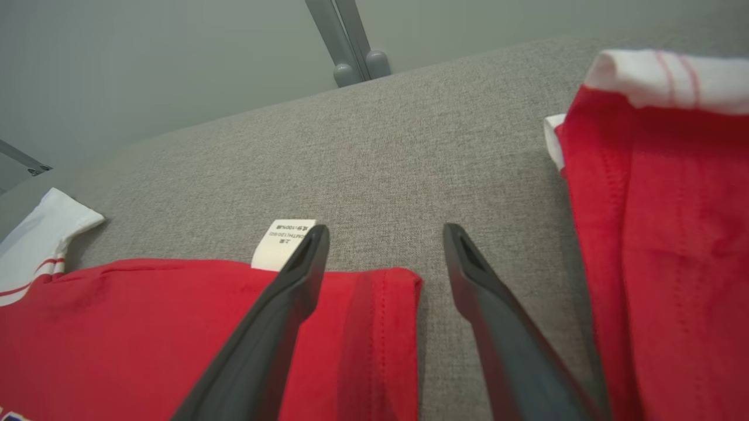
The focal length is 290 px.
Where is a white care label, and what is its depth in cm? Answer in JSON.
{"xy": [287, 231], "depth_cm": 16.1}
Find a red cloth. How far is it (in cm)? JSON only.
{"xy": [115, 329], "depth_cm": 15.6}
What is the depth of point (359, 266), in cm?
14.2
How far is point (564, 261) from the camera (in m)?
0.12
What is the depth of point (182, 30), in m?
0.46
